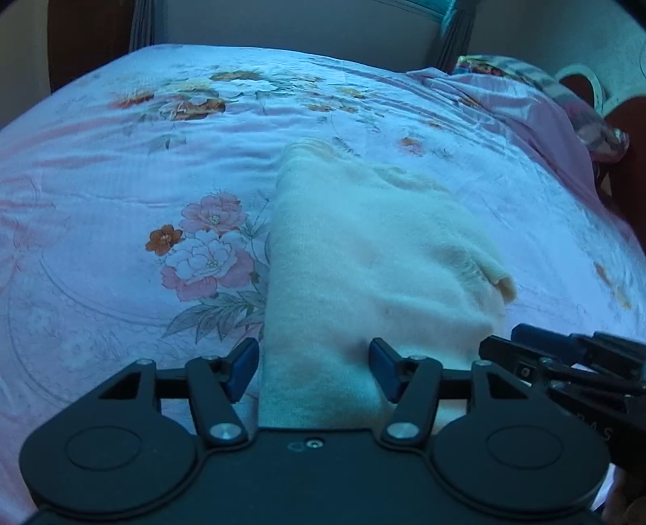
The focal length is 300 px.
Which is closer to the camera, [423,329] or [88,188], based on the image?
[423,329]

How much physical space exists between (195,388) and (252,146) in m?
0.33

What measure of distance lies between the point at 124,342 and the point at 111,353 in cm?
1.1

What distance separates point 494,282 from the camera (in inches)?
8.03

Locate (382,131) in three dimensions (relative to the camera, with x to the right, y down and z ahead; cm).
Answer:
(11.2, -24.0, 45.9)

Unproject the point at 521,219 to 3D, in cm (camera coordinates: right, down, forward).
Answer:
(31.1, -8.1, 37.3)

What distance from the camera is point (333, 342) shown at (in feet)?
0.48

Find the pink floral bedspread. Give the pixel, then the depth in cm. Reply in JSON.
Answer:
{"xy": [121, 242], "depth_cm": 20.7}

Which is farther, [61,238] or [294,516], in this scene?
[61,238]

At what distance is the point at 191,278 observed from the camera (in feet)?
0.65

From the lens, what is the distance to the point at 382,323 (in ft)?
0.56

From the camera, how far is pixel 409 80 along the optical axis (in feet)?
3.12

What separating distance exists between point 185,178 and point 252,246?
0.413 ft

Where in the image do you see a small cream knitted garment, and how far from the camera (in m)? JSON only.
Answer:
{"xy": [363, 258], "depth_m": 0.198}

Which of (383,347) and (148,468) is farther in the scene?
(383,347)

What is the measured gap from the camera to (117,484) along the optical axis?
3.7 cm

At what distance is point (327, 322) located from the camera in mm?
151

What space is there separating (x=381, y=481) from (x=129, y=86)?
751 millimetres

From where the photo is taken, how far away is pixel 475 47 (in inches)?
53.12
